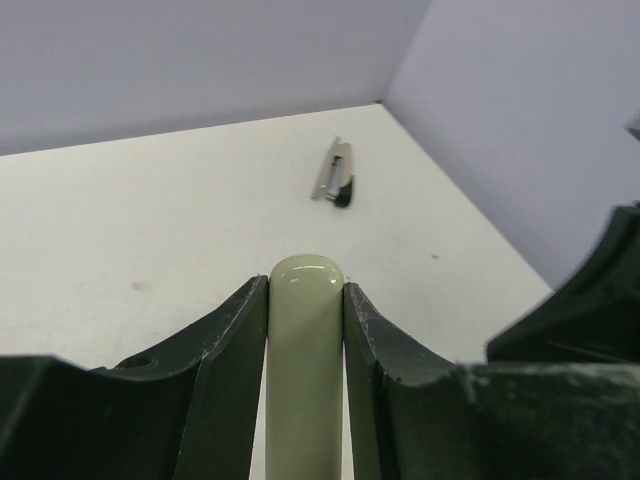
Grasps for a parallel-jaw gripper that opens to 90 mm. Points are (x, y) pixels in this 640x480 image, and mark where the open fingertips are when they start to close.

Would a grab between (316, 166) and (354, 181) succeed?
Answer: Yes

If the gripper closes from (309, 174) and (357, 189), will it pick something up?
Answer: Yes

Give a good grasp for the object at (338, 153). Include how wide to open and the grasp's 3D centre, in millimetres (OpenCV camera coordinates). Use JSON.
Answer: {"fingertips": [[316, 164], [355, 186]], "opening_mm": 79, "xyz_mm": [31, -121, 691]}

